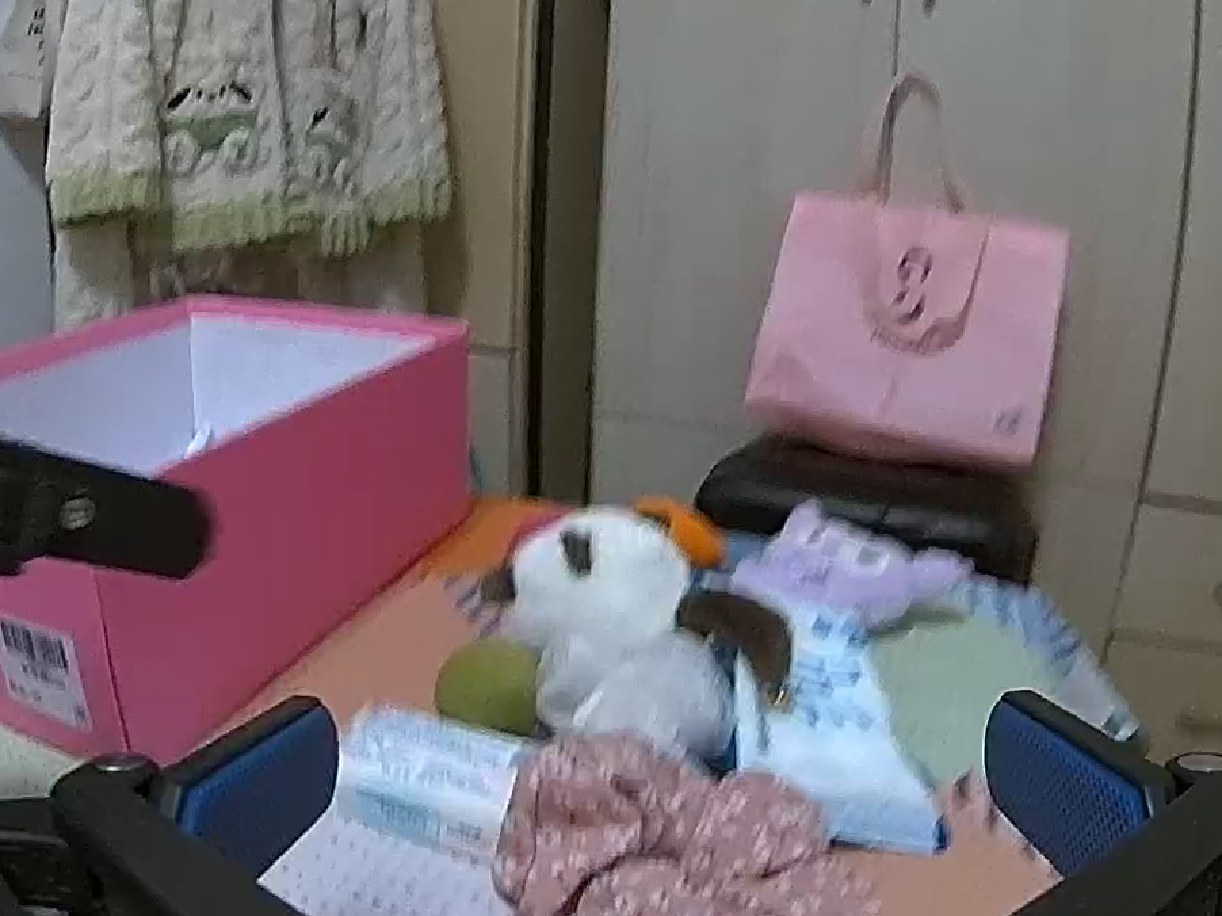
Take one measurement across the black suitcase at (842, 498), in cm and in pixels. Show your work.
Actual size ≈ 35.0 cm
Opposite edges: (708, 474), (1035, 533)
Size in the image = √((1035 − 708)² + (533 − 474)²) = 332 px
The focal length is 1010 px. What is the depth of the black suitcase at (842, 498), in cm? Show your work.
Depth = focal length × actual size ÷ size in the image = 1010 × 35.0 ÷ 332 = 106.5 cm
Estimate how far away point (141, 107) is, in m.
0.930
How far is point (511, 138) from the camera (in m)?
1.334
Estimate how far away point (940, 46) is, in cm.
103.0
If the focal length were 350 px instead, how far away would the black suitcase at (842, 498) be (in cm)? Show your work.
Depth = focal length × actual size ÷ size in the image = 350 × 35.0 ÷ 332 = 36.9 cm
